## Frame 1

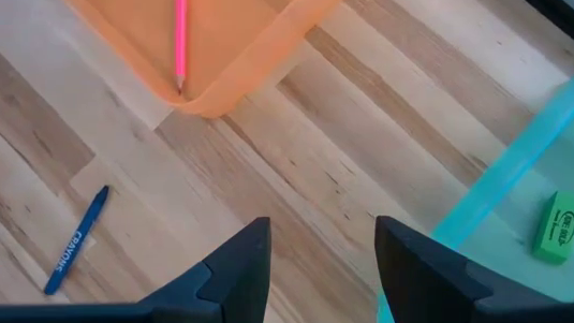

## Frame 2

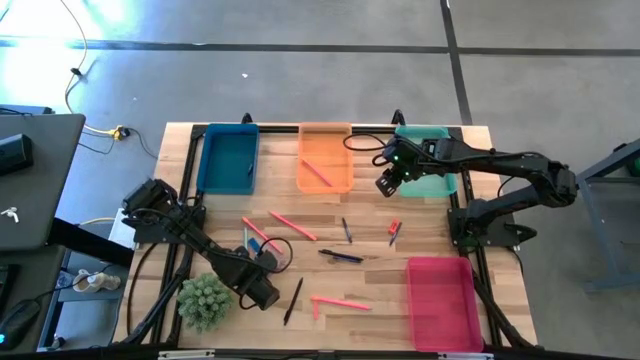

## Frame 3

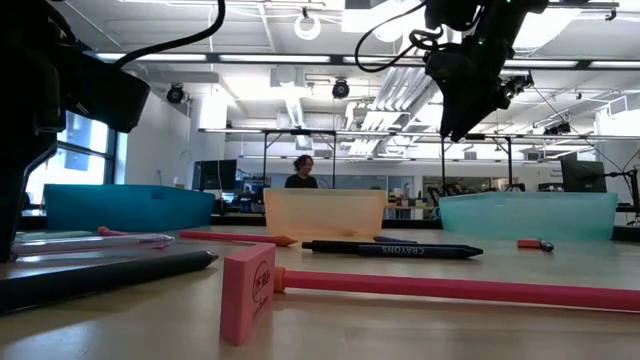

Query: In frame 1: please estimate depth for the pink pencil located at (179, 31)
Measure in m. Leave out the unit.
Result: 0.274
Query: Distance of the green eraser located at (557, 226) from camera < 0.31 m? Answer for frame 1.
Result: Yes.
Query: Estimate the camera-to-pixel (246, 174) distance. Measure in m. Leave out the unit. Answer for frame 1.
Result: 0.264
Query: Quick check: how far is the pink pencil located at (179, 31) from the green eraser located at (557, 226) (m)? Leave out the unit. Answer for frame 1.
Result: 0.313
